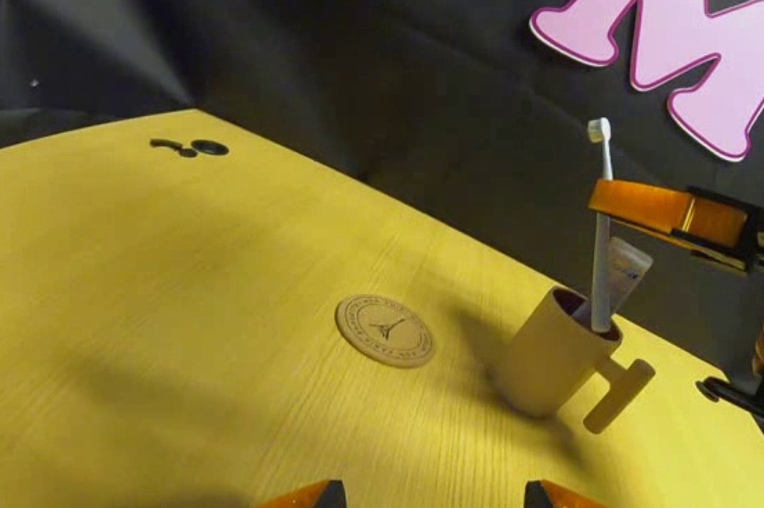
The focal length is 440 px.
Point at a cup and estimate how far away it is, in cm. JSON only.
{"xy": [554, 372], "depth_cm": 34.0}
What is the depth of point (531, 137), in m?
0.56
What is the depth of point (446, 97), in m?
0.54
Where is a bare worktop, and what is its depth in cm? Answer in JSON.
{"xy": [87, 337], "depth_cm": 19.7}
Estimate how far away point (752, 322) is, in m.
0.68
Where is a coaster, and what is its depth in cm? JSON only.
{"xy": [386, 333], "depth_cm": 36.0}
